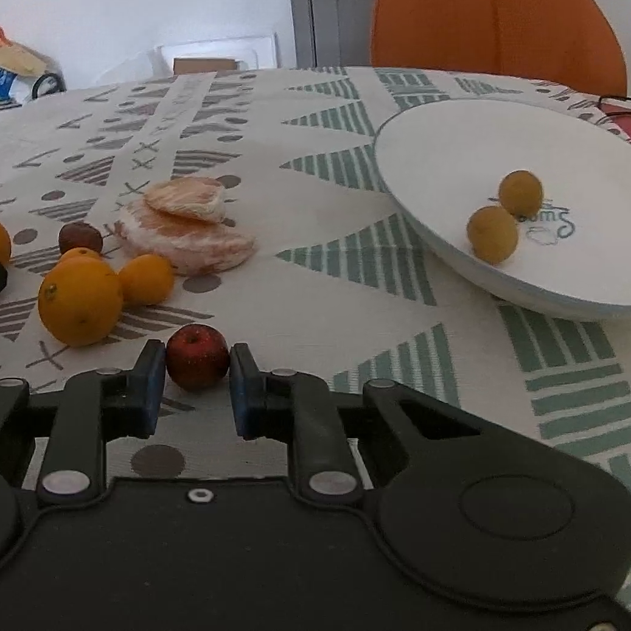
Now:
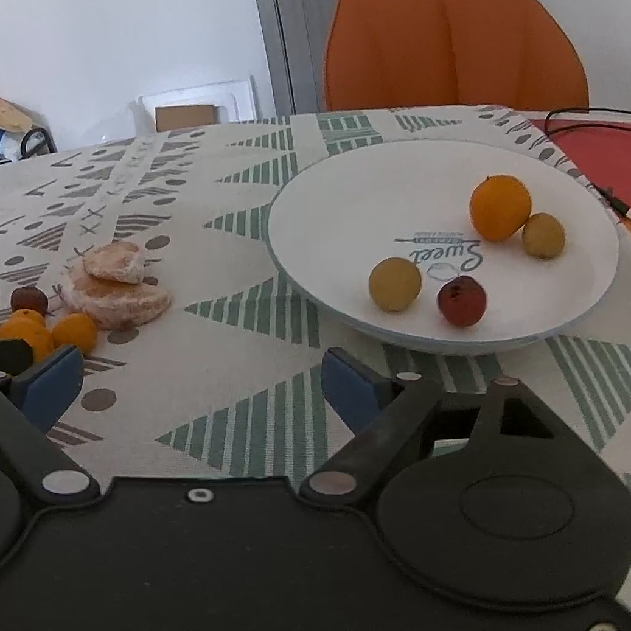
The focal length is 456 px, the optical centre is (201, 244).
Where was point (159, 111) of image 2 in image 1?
[177, 61]
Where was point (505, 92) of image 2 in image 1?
[548, 71]
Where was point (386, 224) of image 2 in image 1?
[478, 182]
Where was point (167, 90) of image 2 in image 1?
[186, 42]
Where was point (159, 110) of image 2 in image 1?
[178, 61]
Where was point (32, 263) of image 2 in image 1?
[75, 198]
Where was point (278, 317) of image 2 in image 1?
[385, 270]
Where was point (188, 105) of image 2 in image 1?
[207, 58]
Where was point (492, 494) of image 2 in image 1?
on the gripper
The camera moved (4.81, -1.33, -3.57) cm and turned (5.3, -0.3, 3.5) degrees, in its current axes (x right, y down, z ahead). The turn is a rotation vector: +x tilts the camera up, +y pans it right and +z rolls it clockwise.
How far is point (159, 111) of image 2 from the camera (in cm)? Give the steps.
In image 1: (177, 61)
Lens distortion: too large to triangulate
Depth by eye ≈ 174.7 cm
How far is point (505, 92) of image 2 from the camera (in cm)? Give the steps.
In image 1: (548, 71)
Lens distortion: too large to triangulate
Depth by eye ≈ 60.8 cm
